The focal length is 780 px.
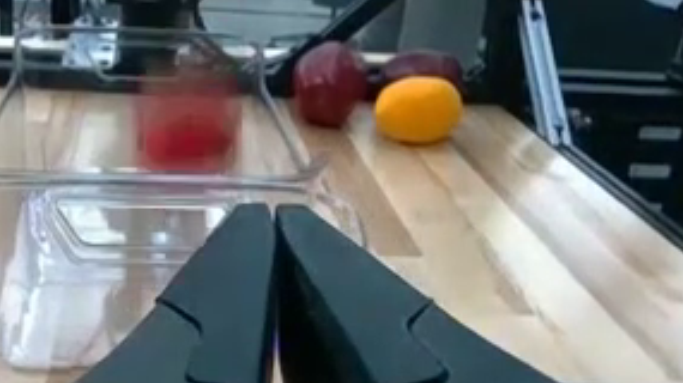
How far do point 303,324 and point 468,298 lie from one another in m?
0.400

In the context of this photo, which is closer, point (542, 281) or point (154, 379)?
point (154, 379)

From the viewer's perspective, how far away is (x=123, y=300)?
408mm

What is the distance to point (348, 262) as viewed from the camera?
0.283 ft

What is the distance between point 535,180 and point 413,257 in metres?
0.179

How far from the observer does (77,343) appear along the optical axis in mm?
382

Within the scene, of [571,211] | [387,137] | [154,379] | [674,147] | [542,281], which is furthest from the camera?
[674,147]

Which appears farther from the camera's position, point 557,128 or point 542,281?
point 557,128

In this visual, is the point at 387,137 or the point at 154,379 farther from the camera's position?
the point at 387,137

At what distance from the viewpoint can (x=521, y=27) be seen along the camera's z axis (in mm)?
789

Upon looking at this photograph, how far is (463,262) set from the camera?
51.4 cm

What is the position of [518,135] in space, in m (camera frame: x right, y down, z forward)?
(0.157, -0.053, 0.743)

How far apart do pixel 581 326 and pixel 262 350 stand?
42.4 centimetres

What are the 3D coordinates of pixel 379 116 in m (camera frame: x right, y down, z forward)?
(0.030, -0.066, 0.682)

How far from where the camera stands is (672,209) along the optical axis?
922 millimetres

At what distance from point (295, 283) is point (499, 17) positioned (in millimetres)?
746

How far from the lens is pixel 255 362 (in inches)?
2.56

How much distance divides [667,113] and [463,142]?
288 millimetres

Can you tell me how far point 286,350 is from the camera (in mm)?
94

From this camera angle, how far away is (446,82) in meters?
0.696

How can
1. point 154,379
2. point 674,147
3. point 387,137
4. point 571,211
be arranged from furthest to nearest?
point 674,147, point 387,137, point 571,211, point 154,379

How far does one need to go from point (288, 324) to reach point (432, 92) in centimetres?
60.2

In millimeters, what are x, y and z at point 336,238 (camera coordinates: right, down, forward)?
(-1, 5, 94)
